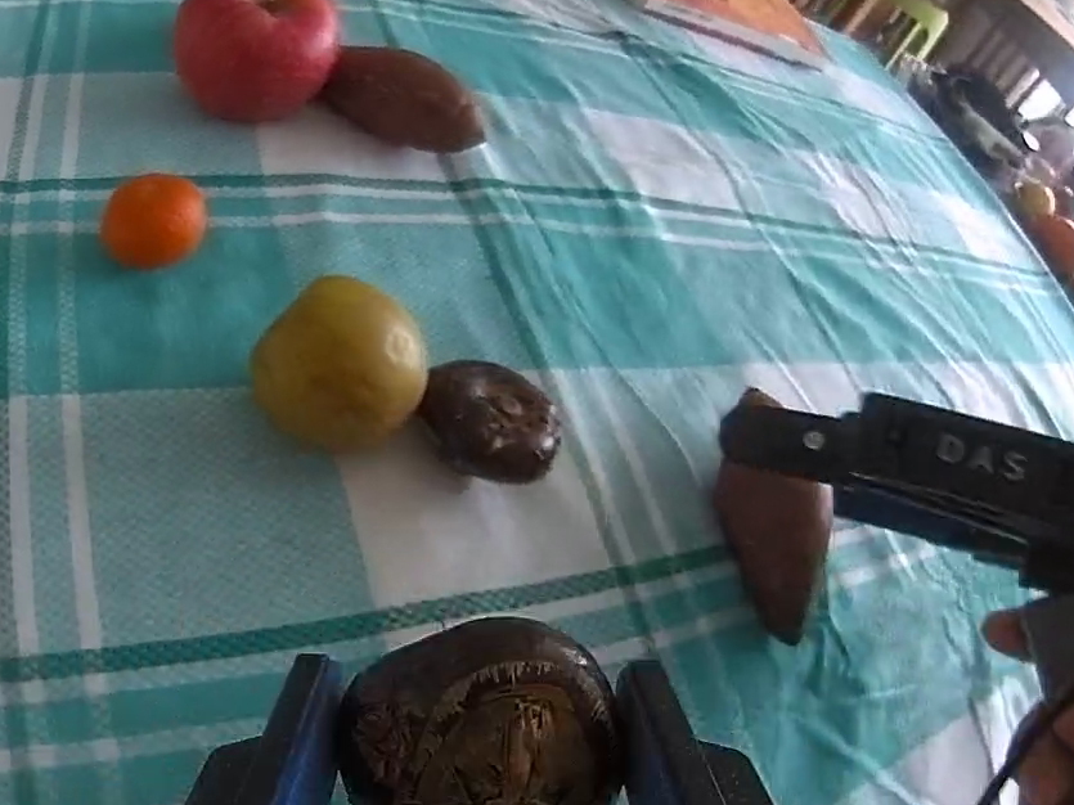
Input: Does the yellow round fruit at <337, 369> fit in 3 centimeters of space side to side?
Output: No
Input: Which of the dark wrinkled fruit at <480, 740> and the yellow round fruit at <337, 369> is the camera farther from?
Output: The yellow round fruit
Input: I want to know how far the dark wrinkled fruit at <480, 740> is from the red apple at <259, 26>. Report lengths in cm.
Output: 26.0 centimeters
Input: In this picture, how far from the camera is the red apple at <259, 26> in cm?
Output: 25.0 centimeters
